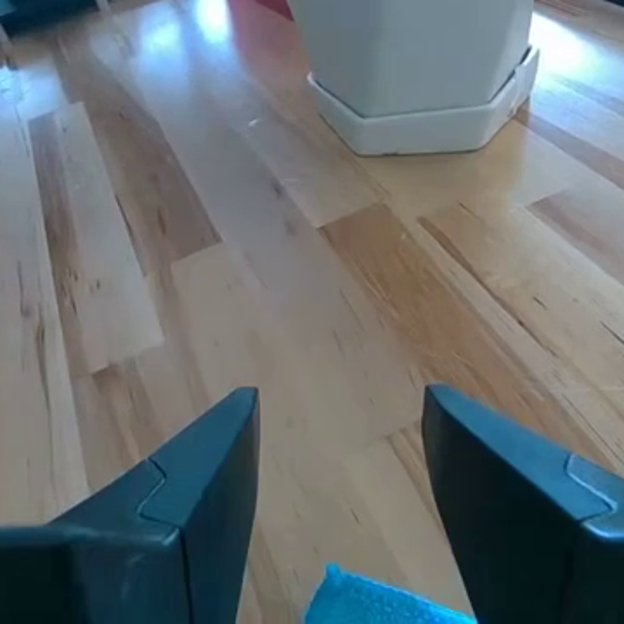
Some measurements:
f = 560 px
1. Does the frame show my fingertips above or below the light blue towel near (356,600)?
Above.
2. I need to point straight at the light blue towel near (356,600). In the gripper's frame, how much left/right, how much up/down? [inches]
Right: 0.2in, down: 2.7in.
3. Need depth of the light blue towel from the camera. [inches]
Roughly 5.9in.
